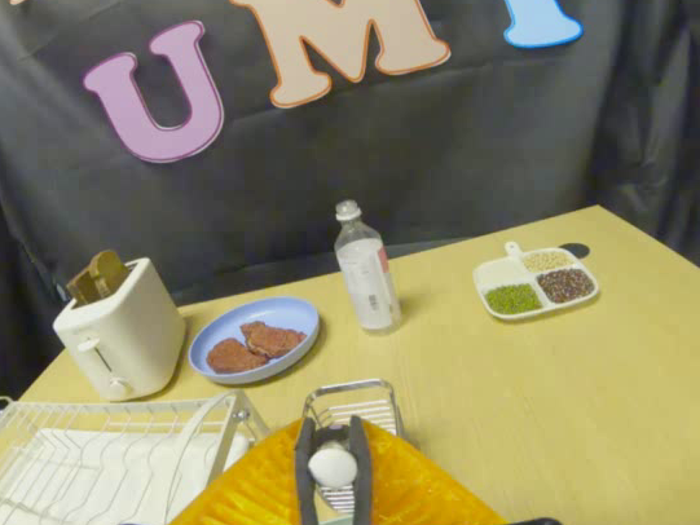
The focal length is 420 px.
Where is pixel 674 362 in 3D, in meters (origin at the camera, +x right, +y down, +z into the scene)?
(0.338, 0.120, 0.333)

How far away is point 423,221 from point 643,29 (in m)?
0.713

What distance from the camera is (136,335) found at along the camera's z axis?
53.0 cm

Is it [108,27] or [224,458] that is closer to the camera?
[224,458]

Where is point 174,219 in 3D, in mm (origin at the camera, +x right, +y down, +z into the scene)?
(-367, -104, 830)

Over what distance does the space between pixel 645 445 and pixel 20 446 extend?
77.1cm

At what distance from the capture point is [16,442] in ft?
1.421

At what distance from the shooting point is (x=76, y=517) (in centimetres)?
30.4

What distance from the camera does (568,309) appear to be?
1.565 feet

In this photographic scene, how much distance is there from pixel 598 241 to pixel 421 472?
0.636 metres

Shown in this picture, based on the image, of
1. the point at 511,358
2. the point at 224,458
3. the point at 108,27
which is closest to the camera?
the point at 224,458

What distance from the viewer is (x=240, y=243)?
0.854 m

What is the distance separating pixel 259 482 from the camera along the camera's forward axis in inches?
3.82

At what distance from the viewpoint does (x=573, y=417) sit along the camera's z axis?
33.0 cm

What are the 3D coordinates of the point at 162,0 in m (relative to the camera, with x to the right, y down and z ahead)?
(-0.361, -0.588, 0.614)

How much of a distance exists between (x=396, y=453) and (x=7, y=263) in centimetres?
110.2

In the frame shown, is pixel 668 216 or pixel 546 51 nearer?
pixel 546 51

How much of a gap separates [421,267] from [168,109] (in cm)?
58.6

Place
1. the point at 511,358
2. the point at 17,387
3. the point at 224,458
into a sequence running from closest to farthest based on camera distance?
1. the point at 224,458
2. the point at 511,358
3. the point at 17,387

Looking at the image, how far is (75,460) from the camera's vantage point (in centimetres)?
39.6

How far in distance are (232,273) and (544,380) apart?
68.3 centimetres

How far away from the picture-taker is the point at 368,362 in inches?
19.80
